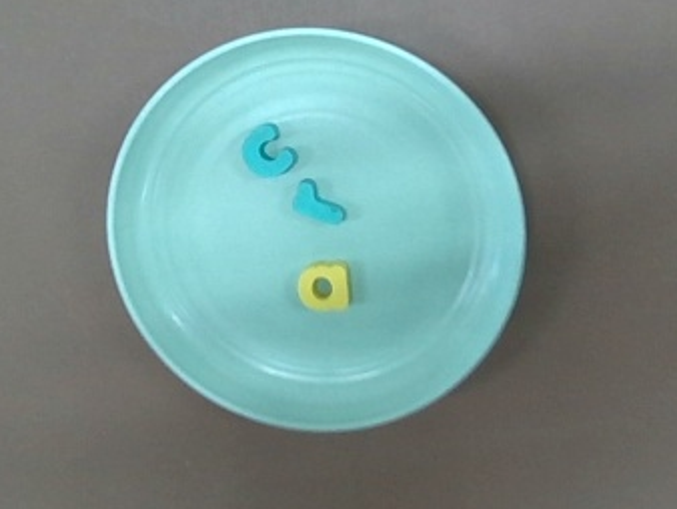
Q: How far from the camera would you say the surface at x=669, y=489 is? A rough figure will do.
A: 41 centimetres
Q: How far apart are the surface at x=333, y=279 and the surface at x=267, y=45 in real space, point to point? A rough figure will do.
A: 11 centimetres
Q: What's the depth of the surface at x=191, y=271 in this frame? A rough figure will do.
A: 39 centimetres
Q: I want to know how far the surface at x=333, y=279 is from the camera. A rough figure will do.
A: 38 centimetres
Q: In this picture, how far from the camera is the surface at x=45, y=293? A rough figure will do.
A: 41 centimetres
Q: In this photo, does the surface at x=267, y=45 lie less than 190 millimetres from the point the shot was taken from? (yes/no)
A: No
